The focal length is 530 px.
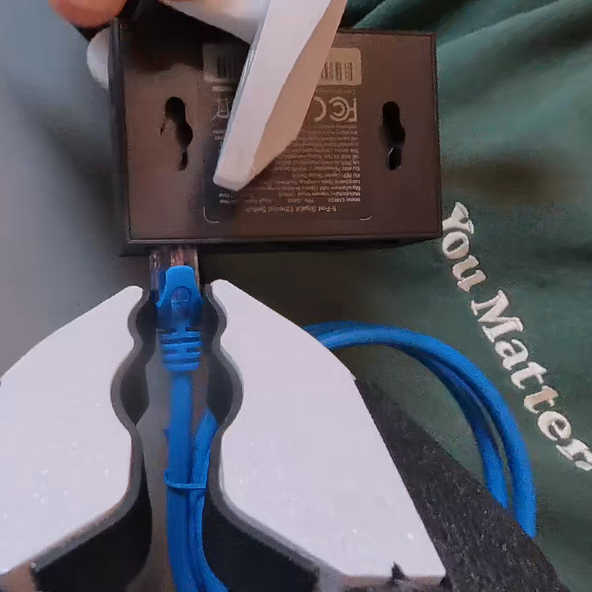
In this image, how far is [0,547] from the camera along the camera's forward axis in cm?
5.7

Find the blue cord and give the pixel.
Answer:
[514, 444]

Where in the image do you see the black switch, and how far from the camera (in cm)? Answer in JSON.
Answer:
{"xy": [347, 179], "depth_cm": 14.5}

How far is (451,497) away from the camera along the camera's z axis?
3.10 inches

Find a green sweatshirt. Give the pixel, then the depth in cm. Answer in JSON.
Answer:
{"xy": [570, 176], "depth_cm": 28.1}

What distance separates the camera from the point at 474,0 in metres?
0.332

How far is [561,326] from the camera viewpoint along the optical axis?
262mm

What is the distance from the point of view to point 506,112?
0.985 ft

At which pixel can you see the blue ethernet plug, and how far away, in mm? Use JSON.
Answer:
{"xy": [180, 312], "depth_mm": 127}
